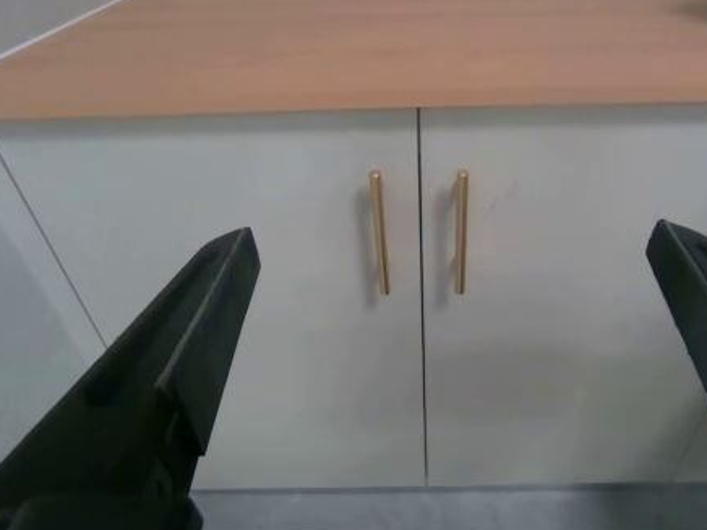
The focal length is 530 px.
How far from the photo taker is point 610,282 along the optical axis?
1.692ft

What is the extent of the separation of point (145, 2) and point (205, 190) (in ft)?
1.042

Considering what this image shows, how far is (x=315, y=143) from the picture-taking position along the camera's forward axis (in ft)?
1.464

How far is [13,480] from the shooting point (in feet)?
0.236

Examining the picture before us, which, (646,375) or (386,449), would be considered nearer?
(646,375)

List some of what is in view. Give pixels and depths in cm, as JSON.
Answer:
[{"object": "cabinet doors", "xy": [412, 292], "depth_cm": 54.1}]

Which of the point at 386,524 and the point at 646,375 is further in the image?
the point at 386,524

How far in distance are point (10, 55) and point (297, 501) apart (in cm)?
72.1

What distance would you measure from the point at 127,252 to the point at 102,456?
498 millimetres

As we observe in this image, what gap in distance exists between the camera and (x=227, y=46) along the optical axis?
49.3cm

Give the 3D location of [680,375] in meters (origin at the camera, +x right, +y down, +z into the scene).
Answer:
(0.392, 0.133, 0.597)

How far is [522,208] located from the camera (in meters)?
0.467

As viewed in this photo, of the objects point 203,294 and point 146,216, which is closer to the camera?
point 203,294

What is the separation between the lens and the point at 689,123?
1.323 feet

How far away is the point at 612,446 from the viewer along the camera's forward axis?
2.279 feet

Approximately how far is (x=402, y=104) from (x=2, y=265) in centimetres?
40.2

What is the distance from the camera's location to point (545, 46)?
18.19 inches

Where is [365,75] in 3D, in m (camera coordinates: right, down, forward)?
(0.010, -0.149, 0.418)
